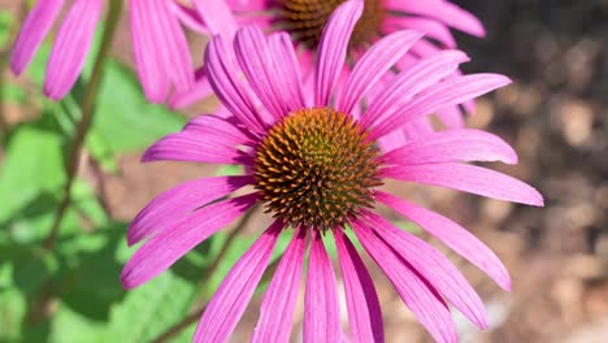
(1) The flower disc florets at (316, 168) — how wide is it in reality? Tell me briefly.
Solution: 31 millimetres
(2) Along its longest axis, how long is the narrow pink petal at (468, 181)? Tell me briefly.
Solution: About 39 millimetres.
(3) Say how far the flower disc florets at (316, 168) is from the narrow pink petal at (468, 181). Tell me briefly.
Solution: Just about 40 millimetres.
